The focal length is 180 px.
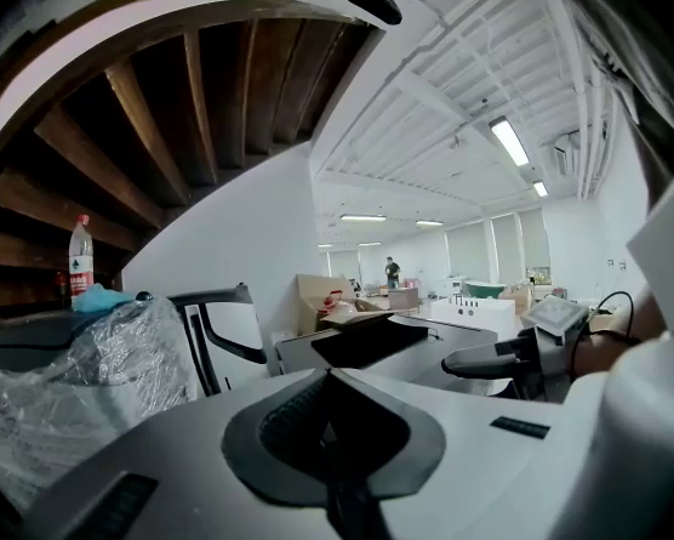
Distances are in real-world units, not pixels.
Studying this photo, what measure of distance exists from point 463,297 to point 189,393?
12.761 ft

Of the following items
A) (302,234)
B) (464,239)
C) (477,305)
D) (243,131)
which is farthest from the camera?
(464,239)

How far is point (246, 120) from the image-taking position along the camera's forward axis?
1.012m

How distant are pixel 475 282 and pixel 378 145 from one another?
5612 millimetres

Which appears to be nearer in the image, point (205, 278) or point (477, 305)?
point (205, 278)

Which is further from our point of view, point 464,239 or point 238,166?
point 464,239

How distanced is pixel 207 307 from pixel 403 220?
537.0 centimetres

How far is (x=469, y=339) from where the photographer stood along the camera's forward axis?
46.6cm

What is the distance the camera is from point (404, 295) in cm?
494.6

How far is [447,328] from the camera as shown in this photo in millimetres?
589

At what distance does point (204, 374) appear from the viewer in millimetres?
732

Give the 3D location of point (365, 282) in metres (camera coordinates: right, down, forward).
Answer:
(1.064, 0.449, 6.768)

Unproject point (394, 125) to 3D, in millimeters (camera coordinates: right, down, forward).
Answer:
(660, -1642, 1754)

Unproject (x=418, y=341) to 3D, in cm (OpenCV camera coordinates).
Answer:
(25.9, 22.2, 52.6)

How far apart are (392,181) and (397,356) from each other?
337.0 centimetres

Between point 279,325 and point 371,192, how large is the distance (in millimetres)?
2796

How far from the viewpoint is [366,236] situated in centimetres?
565.5

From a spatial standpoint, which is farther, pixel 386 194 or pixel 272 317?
pixel 386 194

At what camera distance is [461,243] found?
5770 millimetres

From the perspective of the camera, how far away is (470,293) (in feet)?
16.939

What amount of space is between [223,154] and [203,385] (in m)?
1.535

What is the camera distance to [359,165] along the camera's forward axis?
2536 mm

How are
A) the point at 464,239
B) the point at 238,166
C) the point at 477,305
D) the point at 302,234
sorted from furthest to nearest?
the point at 464,239 > the point at 477,305 > the point at 302,234 > the point at 238,166
